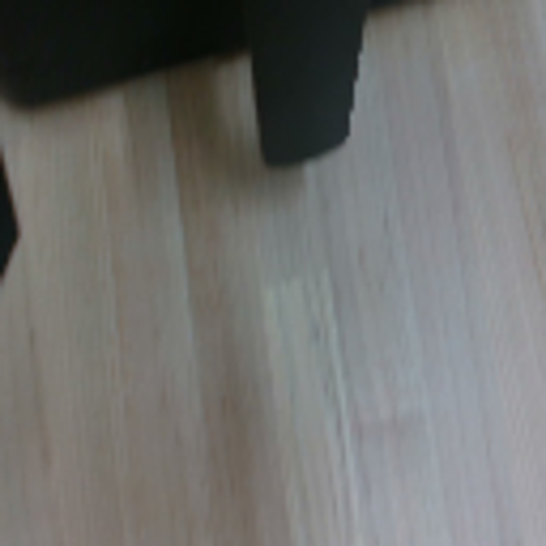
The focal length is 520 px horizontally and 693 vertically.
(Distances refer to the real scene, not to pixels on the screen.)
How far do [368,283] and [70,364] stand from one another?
13.8 cm

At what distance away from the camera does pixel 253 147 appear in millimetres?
249

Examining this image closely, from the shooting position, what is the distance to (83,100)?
0.839 ft

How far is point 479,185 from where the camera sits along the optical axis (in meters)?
0.239

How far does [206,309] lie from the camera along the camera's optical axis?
0.787 ft

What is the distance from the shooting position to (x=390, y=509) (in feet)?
0.731

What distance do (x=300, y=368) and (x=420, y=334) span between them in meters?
0.054

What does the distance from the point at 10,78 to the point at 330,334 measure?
16.3 cm

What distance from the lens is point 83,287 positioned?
245mm

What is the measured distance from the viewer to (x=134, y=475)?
0.761 feet

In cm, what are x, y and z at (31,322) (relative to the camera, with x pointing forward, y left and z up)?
(24.4, 11.1, -1.7)

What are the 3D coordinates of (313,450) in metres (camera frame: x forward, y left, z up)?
(0.229, -0.017, -0.058)

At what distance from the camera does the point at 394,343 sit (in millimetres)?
232

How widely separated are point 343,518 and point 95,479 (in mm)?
108

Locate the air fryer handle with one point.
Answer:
(304, 91)
